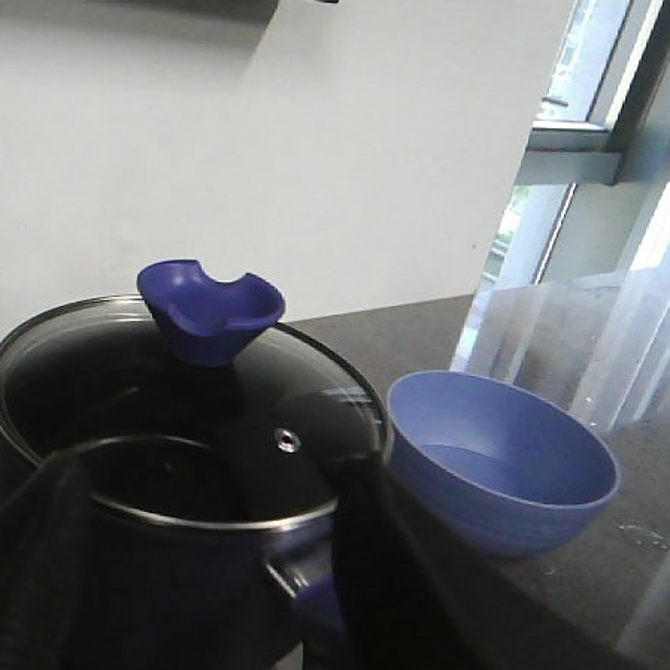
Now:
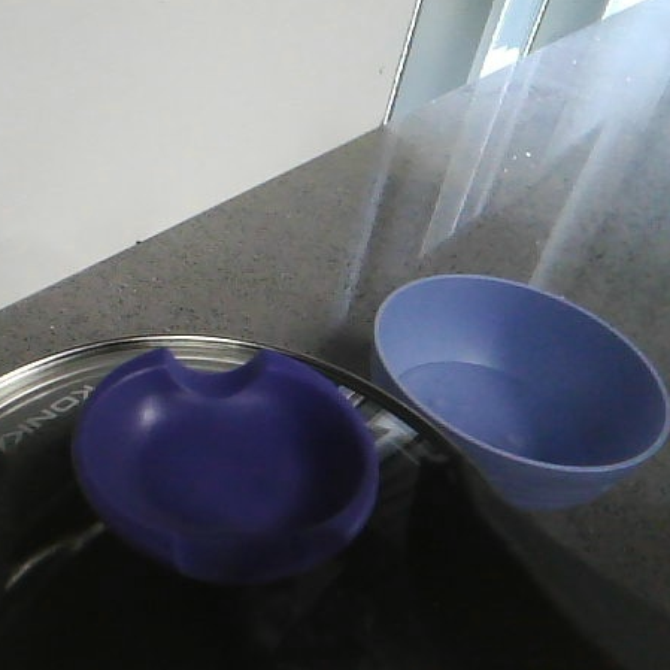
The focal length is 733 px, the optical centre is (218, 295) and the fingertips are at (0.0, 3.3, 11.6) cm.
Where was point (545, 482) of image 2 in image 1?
[499, 510]
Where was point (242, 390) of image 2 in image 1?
[229, 286]
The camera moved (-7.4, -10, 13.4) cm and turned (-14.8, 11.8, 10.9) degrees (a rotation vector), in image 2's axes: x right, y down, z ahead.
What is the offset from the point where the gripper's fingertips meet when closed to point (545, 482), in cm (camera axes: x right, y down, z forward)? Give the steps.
In image 1: (499, 510)
Lens distortion: small
With the camera's turn undone = (499, 510) rotated by (14.8, -11.8, -10.9) degrees = (345, 271)
Shift in y = 271 - 482 = -211 px
Pixels from centre = 271 - 295 = -24 px
Depth = (focal length × move down - pixels from centre × move ahead) / shift = (733 × (-10) - (-24) × 13.4) / (-211) = (-7330 - (-321.6)) / (-211) = -7008.4 / (-211) = 33.2 cm
Right of the camera ≈ 14.6 cm
Down from the camera ≈ 8.4 cm
Offset = (right, down, depth) - fingertips = (14.6, 8.4, 33.2) - (0.0, 3.3, 11.6) = (14.6, 5.1, 21.6) cm
Would the fingertips close on that exact spot? no
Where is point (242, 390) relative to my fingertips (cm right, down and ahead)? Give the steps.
In image 1: (229, 286)
Lens distortion: small
With the camera's turn undone = (229, 286) rotated by (14.8, -11.8, -10.9) degrees = (53, 103)
Shift in y = 103 - 390 = -287 px
Pixels from centre = 103 - 295 = -192 px
Depth = (focal length × move down - pixels from centre × move ahead) / shift = (733 × (-10) - (-192) × 13.4) / (-287) = (-7330 - (-2572.8)) / (-287) = -4757.2 / (-287) = 16.6 cm
Right of the camera = (x - centre x) × depth / focal length = (242 - 218) × 16.6 / 733 = 0.5 cm
Down from the camera = (y - centre y) × depth / focal length = (390 - 295) × 16.6 / 733 = 2.2 cm
Offset = (right, down, depth) - fingertips = (0.5, 2.2, 16.6) - (0.0, 3.3, 11.6) = (0.5, -1.1, 5.0) cm
Would the fingertips close on that exact spot? no
